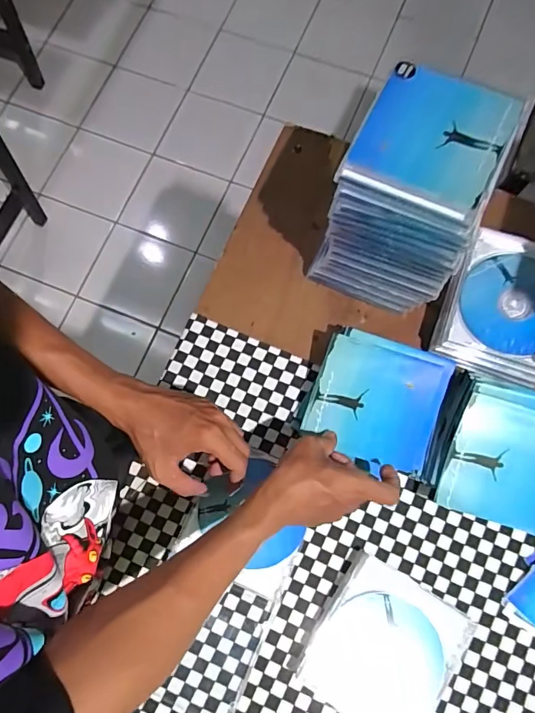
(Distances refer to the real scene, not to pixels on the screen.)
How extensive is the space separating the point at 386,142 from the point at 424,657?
48.7cm

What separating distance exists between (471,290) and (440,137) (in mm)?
164

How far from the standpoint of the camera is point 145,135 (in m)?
1.895

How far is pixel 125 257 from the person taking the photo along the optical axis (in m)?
1.640

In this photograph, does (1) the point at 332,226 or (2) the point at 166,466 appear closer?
(2) the point at 166,466

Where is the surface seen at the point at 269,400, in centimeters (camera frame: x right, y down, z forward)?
(-0.1, 5.4, 49.1)

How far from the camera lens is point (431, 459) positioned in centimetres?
47.0

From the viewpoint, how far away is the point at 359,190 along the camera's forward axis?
0.427 m

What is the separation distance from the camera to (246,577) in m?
0.411

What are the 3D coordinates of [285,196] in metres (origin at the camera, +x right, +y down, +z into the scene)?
(0.016, -0.190, 0.594)

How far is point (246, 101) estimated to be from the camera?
6.079ft

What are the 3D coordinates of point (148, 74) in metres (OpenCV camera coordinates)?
(-0.496, -1.087, 1.893)

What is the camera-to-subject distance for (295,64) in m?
1.926

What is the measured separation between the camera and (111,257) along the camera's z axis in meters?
1.627

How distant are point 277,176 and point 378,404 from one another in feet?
1.056

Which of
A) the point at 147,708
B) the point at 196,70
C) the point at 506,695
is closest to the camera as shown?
the point at 147,708

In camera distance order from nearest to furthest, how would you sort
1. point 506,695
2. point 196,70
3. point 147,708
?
point 147,708
point 506,695
point 196,70

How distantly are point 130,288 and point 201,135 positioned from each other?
2.099ft

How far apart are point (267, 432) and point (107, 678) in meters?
0.296

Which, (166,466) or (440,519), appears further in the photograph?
(440,519)

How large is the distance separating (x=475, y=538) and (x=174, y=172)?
1617 millimetres

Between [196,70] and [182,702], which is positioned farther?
[196,70]

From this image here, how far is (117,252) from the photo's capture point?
1.625 metres
